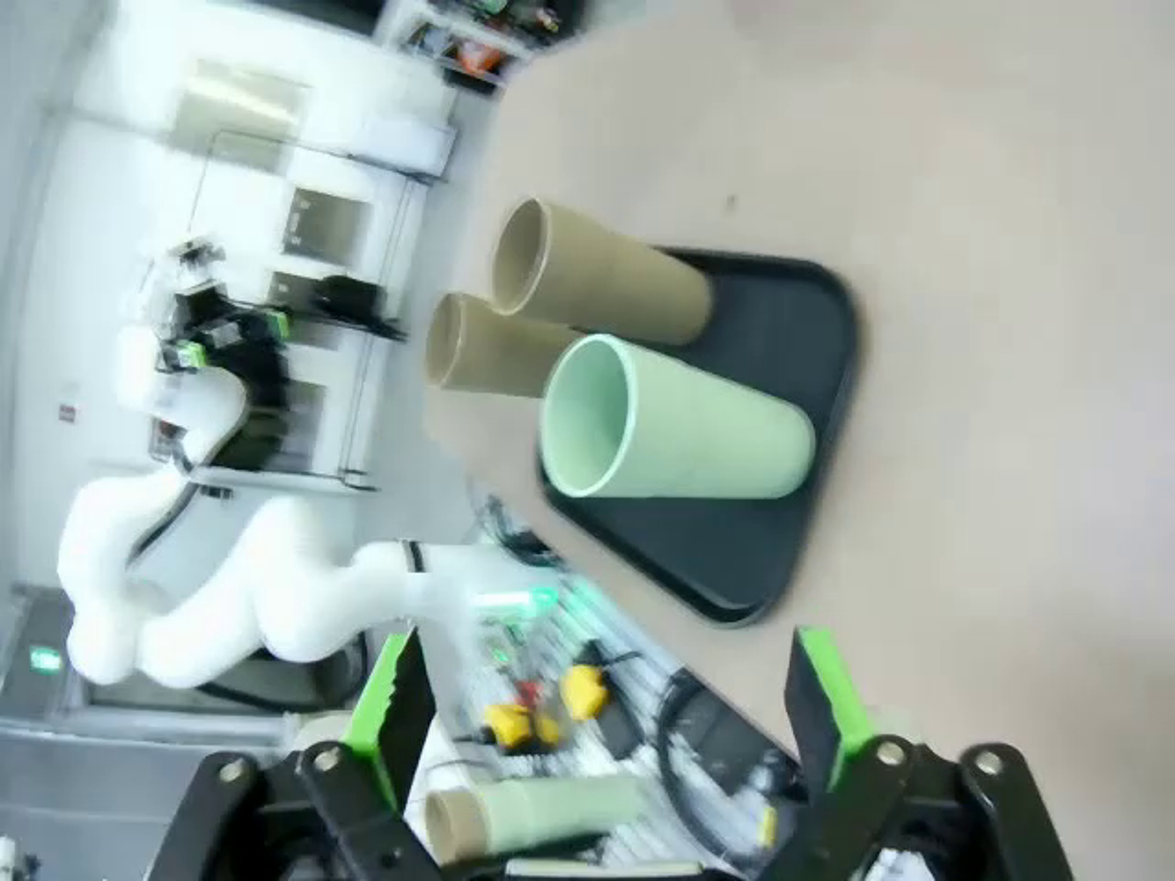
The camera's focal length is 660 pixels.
**depth from camera for the mint cup at pixel (x=637, y=423)
No need to be exact. Say it as you would aloud.**
Three hundred nineteen millimetres

**Could you tell me the width of the mint cup at pixel (x=637, y=423)? No need to be exact. Say it as you would aloud.**
Seventy-five millimetres

